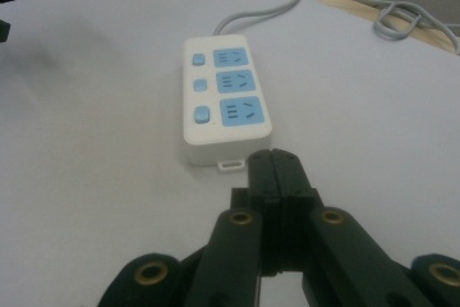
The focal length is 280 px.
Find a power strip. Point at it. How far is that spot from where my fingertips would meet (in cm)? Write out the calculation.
Where the fingertips would meet: at (268, 169), depth ≈ 11.2 cm
Power strip: at (226, 122), depth ≈ 22.5 cm
Ahead = object depth − fingertip depth = 22.5 − 11.2 = 11.3 cm
Right of the fingertips ≈ -2.4 cm
Down from the fingertips ≈ -3.2 cm
Distance = √(ahead² + right² + down²) = √(11.3² + (-2.4)² + (-3.2)²) = 12.0 cm
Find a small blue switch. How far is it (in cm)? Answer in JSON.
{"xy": [202, 114], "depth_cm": 22.8}
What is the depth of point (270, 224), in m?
0.08
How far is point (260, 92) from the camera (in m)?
0.25
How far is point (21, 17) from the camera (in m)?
0.41
